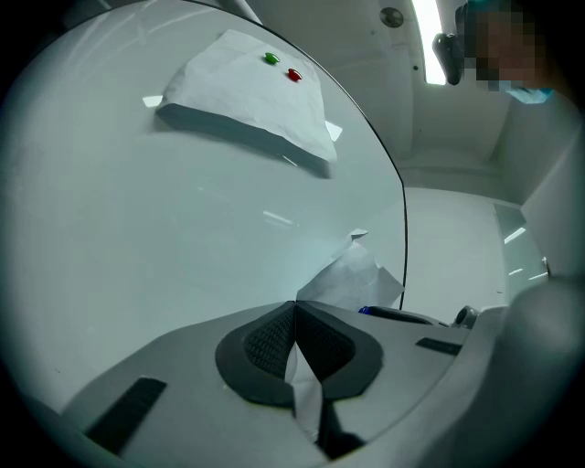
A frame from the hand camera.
The sheet located at column 352, row 279 is at a depth of 170 mm.
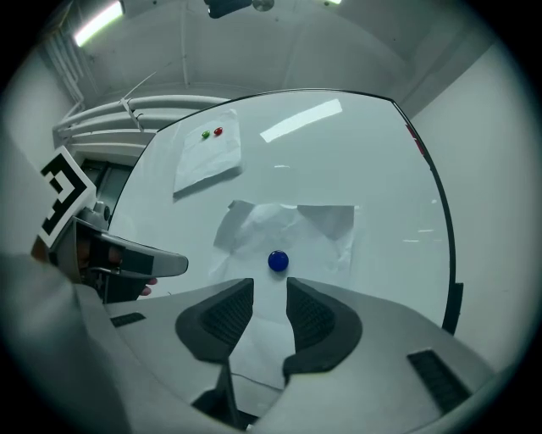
The sheet located at column 292, row 223 is at a depth of 193 mm.
